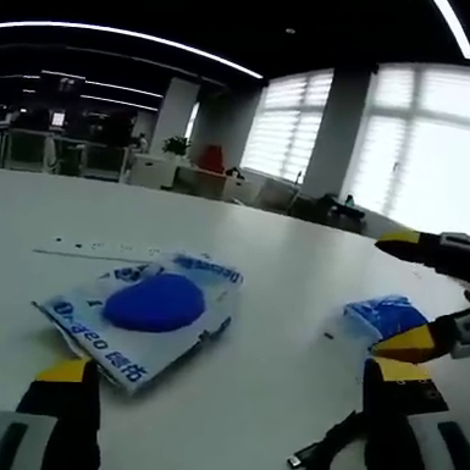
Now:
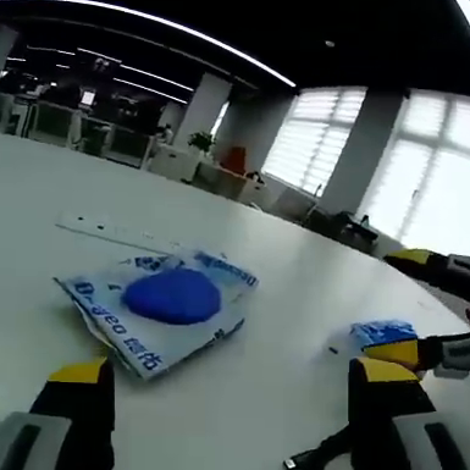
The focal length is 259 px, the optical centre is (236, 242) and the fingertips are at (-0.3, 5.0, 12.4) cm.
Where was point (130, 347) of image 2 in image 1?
[112, 362]
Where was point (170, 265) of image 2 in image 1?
[150, 273]
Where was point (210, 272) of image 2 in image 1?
[192, 274]
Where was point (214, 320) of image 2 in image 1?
[199, 322]
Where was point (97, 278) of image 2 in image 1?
[76, 297]
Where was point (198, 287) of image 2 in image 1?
[180, 291]
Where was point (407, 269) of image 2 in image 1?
[399, 252]
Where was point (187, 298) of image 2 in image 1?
[169, 303]
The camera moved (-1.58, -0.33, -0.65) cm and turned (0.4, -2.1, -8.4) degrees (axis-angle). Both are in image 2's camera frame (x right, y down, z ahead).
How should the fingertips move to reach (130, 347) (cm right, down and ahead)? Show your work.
Match in image 1: (112, 362)
Lens distortion: too large to triangulate
Depth ≈ 15.6 cm
Right of the camera ≈ -7.3 cm
Down from the camera ≈ 7.2 cm
From the fingertips = (right, down, depth) - fingertips = (-7.3, 7.2, 15.6) - (-0.3, 5.0, 12.4) = (-7.0, 2.2, 3.2) cm
Between the fingers? no
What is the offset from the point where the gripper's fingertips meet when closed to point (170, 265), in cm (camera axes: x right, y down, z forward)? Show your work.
Match in image 1: (150, 273)
Lens distortion: too large to triangulate
Depth ≈ 30.3 cm
Right of the camera ≈ -8.0 cm
Down from the camera ≈ 2.7 cm
From the fingertips = (right, down, depth) - fingertips = (-8.0, 2.7, 30.3) - (-0.3, 5.0, 12.4) = (-7.7, -2.3, 17.9) cm
Between the fingers? no
